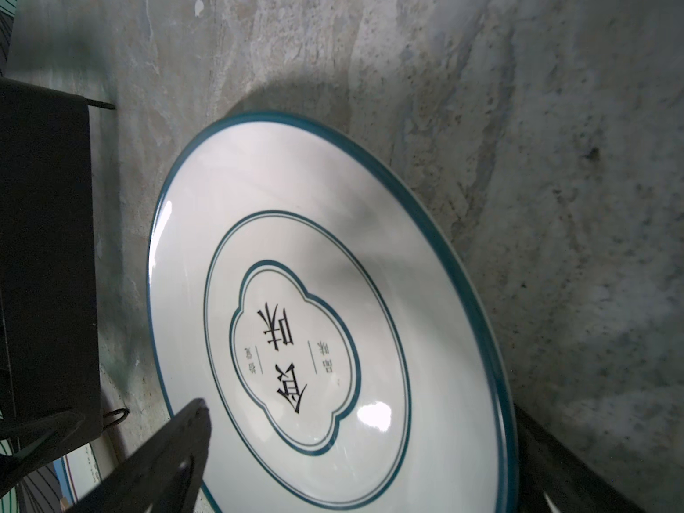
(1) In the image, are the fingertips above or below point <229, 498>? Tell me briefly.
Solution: In the image, the fingertips are above point <229, 498>.
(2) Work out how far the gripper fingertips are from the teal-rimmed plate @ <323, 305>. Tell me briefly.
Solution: 4.3 centimetres, roughly.
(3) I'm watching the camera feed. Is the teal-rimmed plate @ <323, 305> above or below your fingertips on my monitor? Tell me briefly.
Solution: The teal-rimmed plate @ <323, 305> appears above the fingertips in the photo.
